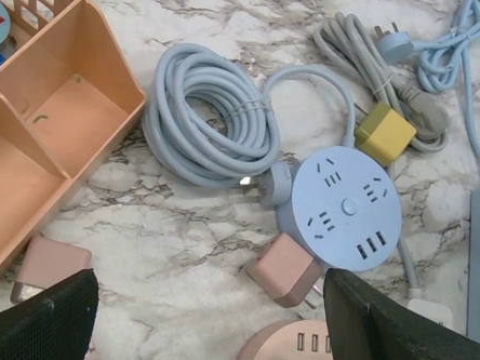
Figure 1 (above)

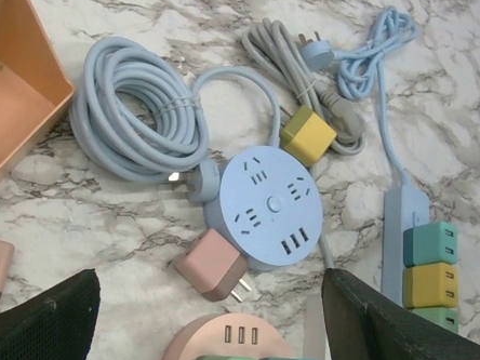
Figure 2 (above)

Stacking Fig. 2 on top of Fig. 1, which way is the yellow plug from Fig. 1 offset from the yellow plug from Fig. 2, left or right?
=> Right
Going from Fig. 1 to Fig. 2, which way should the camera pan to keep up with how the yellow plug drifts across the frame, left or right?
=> Left
